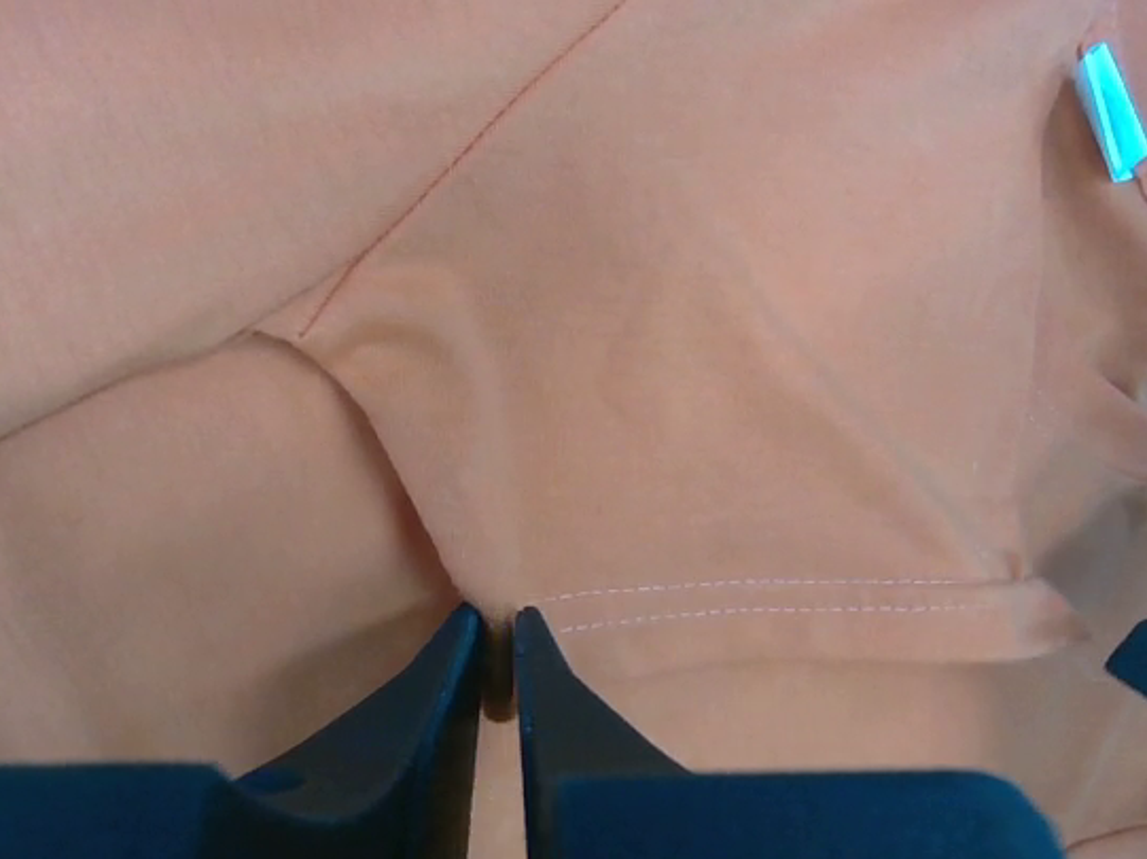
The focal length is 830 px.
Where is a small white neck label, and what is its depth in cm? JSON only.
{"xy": [1101, 85], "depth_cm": 18.2}
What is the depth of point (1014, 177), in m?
0.184
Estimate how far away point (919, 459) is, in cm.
18.1
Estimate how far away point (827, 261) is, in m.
0.169
